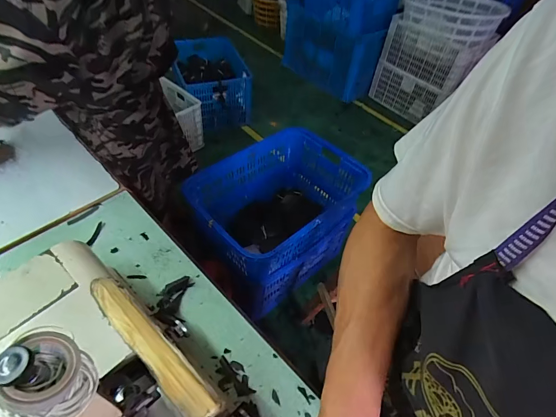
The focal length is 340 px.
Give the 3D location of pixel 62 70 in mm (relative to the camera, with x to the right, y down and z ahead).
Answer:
(-389, -250, 613)

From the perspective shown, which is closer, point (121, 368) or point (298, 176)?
point (121, 368)

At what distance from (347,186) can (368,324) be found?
1.013 metres

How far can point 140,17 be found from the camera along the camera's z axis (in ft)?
2.170

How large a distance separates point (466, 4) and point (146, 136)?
1631mm

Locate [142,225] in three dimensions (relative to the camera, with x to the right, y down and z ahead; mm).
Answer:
(-286, 36, 715)

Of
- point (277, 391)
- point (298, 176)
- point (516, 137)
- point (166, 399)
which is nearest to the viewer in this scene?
point (516, 137)

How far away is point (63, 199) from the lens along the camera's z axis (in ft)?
2.467

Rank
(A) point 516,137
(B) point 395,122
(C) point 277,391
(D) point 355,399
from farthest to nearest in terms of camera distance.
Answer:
(B) point 395,122, (C) point 277,391, (D) point 355,399, (A) point 516,137

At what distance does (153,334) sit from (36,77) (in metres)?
0.494

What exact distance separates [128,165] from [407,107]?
1.725m

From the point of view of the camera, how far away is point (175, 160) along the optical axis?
1.156 m

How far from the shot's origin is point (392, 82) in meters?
2.027

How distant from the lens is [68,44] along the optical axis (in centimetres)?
59.7

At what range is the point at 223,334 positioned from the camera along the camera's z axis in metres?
0.585

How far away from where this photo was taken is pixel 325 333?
131.7 cm

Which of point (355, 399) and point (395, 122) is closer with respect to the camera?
point (355, 399)

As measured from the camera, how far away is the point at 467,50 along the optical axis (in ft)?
5.332

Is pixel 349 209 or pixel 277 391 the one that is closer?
pixel 277 391

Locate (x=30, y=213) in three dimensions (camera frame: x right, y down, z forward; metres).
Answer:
(-0.520, 0.011, 0.715)

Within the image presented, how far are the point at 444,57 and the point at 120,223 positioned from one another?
5.569ft

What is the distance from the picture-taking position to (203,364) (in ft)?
1.805

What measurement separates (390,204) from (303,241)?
32.68 inches
